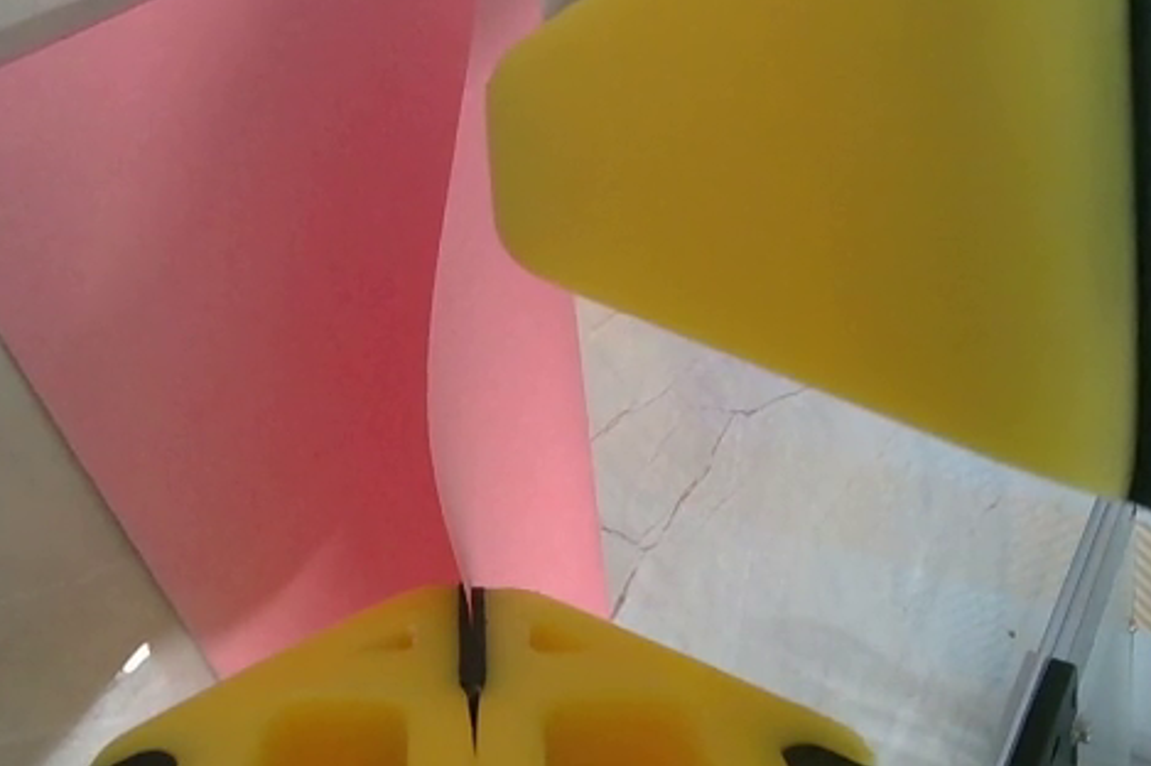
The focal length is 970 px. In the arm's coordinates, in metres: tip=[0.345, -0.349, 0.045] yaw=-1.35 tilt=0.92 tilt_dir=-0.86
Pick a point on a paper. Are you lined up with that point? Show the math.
Paper: pixel (190, 202)
Spot straight below the gripper: (307, 580)
Gap right in the image ≈ -0.015 m
Gap up in the image ≈ 0.042 m
Image right, in the arm's axes = (cos(yaw), sin(yaw)) = (cos(-1.35), sin(-1.35)) = (0.219, -0.976)
Image up, in the arm's axes = (-sin(yaw), cos(yaw)) = (0.976, 0.219)
Move = gap right * image right + gap up * image up = -0.015 * (0.219, -0.976) + 0.042 * (0.976, 0.219) = (0.038, 0.024) m
New position = tip + move = (0.345, -0.349) + (0.038, 0.024) = (0.383, -0.325) m
Length of the move = sqrt(0.038^2 + 0.024^2) = 0.045 m
Lined up (within 0.02 m)? 0.045 >= 0.02, so no
